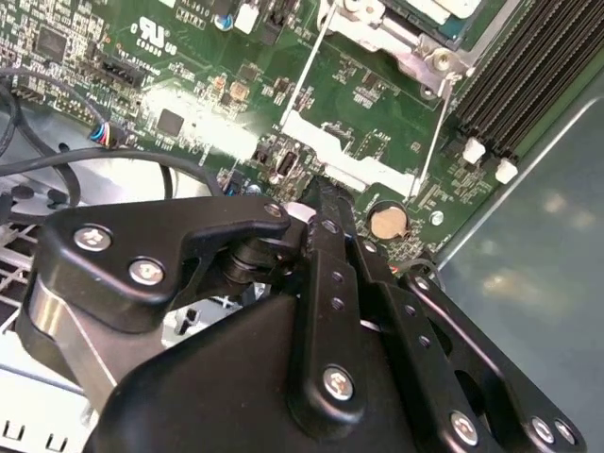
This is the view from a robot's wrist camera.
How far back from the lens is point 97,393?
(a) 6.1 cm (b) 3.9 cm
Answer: (a) 6.1 cm
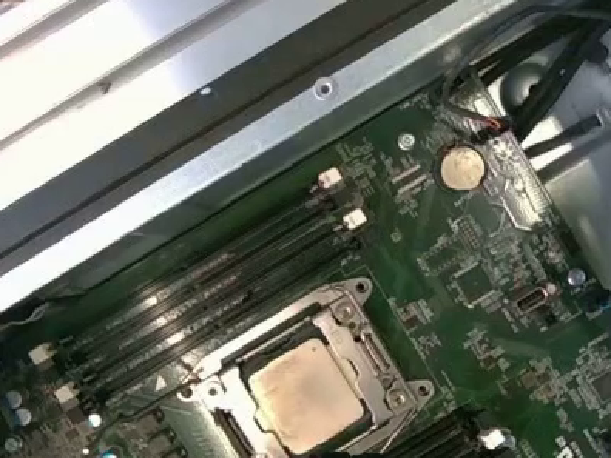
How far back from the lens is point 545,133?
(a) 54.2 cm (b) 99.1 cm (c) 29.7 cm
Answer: (c) 29.7 cm
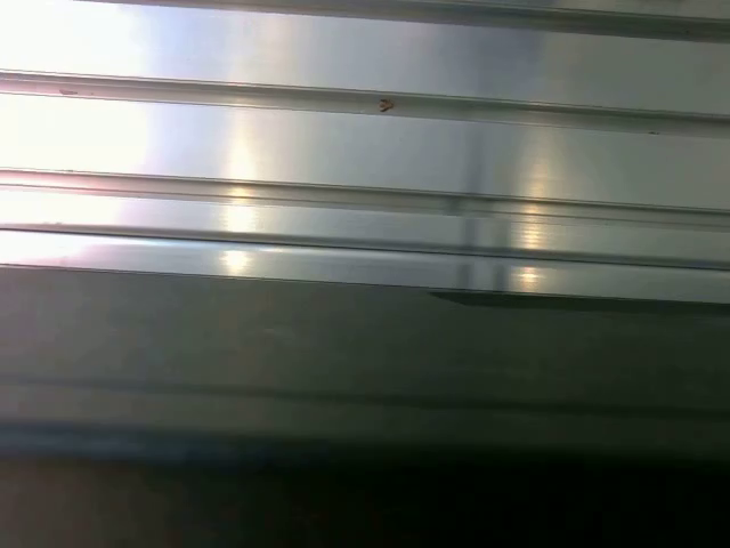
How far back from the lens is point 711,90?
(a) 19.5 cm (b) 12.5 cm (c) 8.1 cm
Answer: (a) 19.5 cm
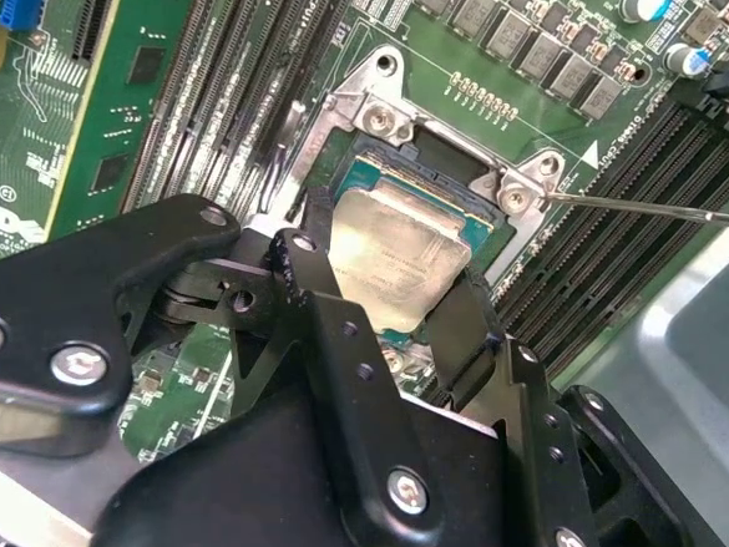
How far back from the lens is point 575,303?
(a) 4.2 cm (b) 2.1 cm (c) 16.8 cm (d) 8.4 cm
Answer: (c) 16.8 cm
